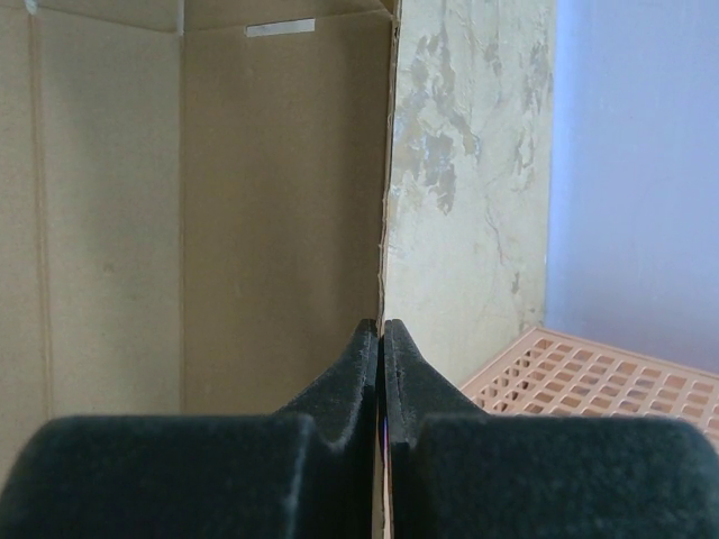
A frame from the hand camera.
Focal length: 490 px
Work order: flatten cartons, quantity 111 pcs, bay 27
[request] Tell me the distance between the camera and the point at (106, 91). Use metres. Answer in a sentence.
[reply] It's roughly 0.195 m from the lens.
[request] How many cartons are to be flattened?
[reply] The work order calls for 111 pcs to be flattened.
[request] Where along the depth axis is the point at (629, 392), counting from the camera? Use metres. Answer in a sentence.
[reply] That's 0.409 m.
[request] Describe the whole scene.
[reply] Two dark gripper fingers are closed around the edge of brown cardboard, which fills the left side of the view. On the right are a pale surface with worn, peeling patches, a bluish translucent-looking area and a pinkish lattice of square holes.
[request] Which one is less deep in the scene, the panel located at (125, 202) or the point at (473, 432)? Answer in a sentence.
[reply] The point at (473, 432) is the nearer one.
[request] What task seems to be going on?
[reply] Gripping the edge of a cardboard sheet or box
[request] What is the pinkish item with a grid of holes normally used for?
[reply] It looks like a plastic basket or crate, which is normally used for holding or carrying things.
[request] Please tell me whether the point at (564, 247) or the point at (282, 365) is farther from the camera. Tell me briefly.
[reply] The point at (564, 247), I'd say.
